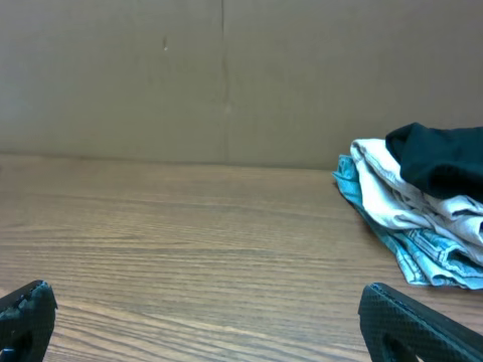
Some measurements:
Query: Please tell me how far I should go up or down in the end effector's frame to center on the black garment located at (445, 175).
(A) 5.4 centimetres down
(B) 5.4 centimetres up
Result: (A) 5.4 centimetres down
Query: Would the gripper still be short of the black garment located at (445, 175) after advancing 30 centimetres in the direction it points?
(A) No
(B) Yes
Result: (A) No
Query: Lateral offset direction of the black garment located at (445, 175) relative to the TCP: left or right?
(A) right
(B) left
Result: (A) right
